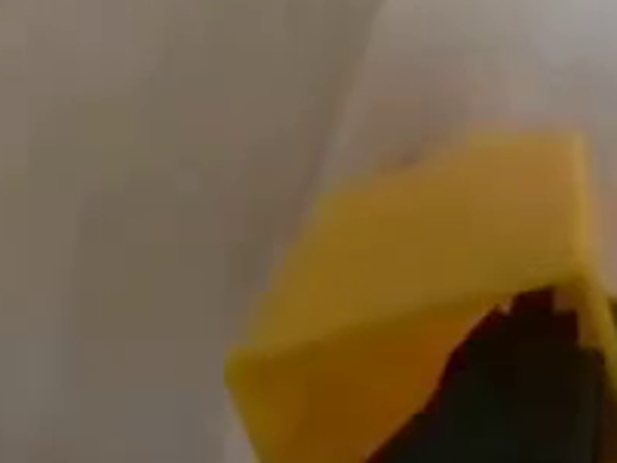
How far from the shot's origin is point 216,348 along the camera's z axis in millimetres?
153

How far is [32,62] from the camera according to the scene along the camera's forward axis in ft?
0.470

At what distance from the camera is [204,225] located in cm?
14.9

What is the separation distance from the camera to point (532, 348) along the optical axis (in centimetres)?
7.7

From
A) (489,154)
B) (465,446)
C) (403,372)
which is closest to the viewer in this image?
(465,446)

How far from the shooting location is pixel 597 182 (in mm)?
147

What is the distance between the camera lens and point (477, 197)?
120 millimetres

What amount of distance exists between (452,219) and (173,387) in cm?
5.8

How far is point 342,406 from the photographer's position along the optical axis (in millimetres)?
99

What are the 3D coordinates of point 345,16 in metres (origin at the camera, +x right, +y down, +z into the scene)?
(0.005, -0.031, 0.141)

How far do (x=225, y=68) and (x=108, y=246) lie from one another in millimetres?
30

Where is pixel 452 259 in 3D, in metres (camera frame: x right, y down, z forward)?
(0.015, 0.003, 0.102)

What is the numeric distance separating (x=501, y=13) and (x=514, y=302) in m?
0.066

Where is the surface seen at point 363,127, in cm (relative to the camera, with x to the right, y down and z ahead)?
(0.8, -1.5, 14.5)

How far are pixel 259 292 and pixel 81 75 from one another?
0.130 feet

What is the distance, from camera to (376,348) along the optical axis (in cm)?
9.6

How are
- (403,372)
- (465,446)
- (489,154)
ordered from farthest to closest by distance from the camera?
(489,154)
(403,372)
(465,446)

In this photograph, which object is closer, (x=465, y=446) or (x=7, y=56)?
(x=465, y=446)

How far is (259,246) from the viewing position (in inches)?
5.89

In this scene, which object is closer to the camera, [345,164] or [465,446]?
[465,446]

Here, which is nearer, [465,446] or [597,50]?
[465,446]

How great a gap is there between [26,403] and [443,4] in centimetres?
8.2
